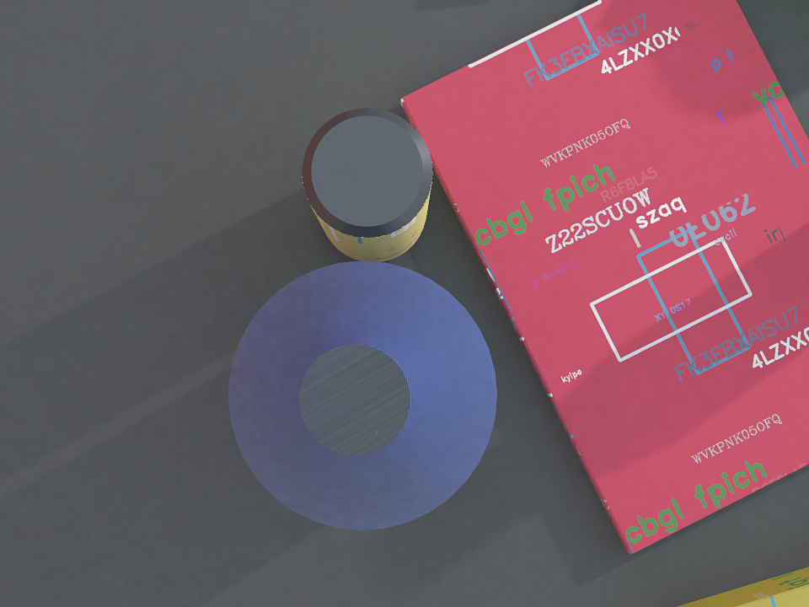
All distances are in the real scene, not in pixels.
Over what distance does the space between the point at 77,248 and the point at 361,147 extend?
7.88 inches

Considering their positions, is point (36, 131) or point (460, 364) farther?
point (36, 131)

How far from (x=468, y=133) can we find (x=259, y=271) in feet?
0.409

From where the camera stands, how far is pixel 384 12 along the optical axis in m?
0.686

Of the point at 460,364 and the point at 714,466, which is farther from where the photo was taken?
the point at 714,466

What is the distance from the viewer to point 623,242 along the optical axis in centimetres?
66.7

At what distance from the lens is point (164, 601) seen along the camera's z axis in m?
0.671

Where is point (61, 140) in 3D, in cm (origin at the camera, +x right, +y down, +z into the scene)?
(-17.2, -8.2, 68.2)

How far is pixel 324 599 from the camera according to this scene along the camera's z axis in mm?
671

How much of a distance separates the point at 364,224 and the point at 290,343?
0.465 ft

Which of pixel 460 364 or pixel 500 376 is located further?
pixel 500 376

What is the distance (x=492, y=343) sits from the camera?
0.677m

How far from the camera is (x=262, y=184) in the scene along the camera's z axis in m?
0.681

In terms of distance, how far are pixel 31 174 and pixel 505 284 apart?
244 mm

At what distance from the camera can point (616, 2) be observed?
0.673m

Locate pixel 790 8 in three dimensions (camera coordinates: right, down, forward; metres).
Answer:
(0.196, -0.149, 0.686)

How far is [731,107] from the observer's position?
0.671 metres
